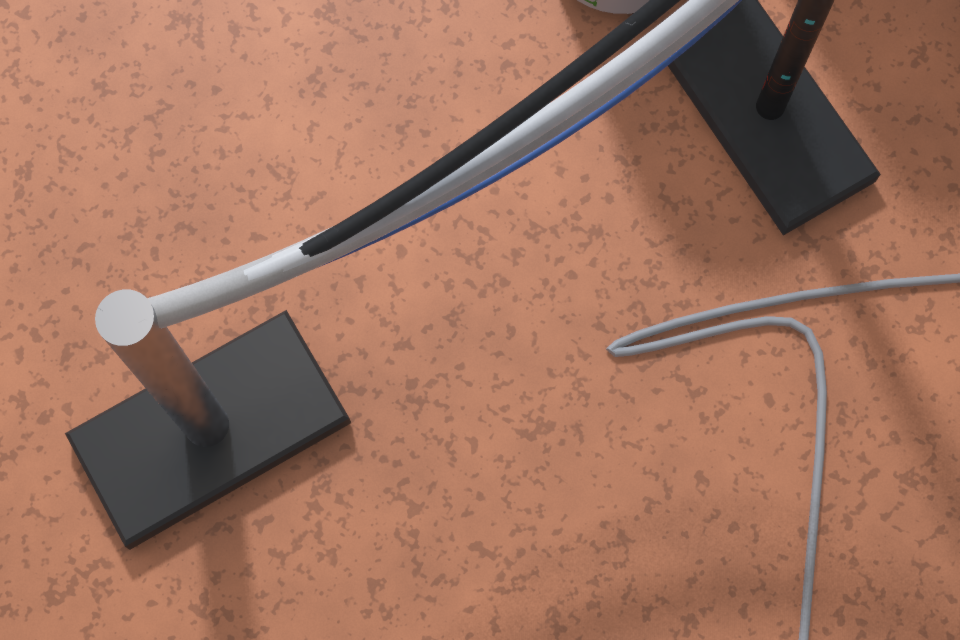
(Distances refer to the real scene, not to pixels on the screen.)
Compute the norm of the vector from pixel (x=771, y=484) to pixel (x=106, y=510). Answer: 311 millimeters
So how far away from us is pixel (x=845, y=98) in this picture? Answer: 814 millimeters
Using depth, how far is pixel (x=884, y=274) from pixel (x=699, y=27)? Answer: 221 millimeters
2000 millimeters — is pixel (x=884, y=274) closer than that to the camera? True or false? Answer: True
